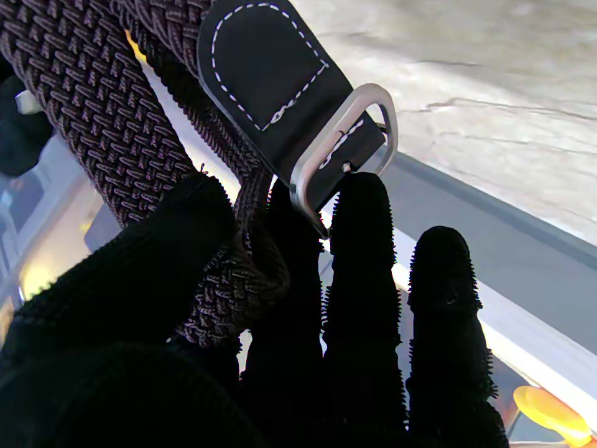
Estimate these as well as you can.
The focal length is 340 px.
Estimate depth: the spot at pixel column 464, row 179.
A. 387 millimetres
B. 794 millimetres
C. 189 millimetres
A.

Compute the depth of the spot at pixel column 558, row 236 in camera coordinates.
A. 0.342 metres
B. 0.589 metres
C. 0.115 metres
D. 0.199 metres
A.

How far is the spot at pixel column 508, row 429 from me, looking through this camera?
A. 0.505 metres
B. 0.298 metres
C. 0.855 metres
B.

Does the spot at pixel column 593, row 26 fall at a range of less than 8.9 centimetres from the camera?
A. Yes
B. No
B.

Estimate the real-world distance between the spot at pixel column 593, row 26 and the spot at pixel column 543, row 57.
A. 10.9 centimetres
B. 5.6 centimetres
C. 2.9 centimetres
C.

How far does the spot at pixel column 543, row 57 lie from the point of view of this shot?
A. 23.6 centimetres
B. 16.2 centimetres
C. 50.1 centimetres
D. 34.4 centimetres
B.

